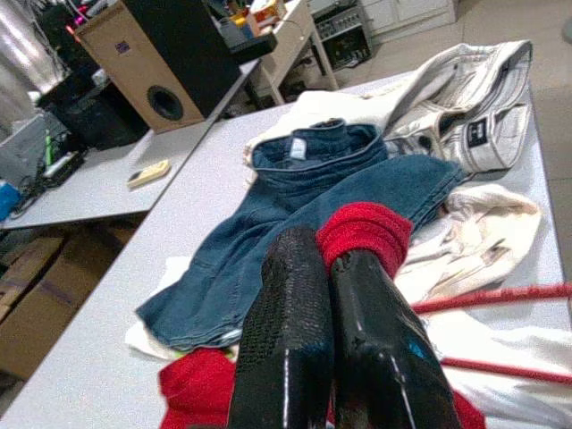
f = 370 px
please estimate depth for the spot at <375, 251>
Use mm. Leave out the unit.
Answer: 80
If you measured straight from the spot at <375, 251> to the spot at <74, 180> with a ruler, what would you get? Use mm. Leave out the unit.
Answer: 1245
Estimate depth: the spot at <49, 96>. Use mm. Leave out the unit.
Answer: 1096
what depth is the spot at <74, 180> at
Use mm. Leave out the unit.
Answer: 1114
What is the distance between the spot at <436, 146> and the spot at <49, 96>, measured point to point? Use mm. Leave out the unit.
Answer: 1163
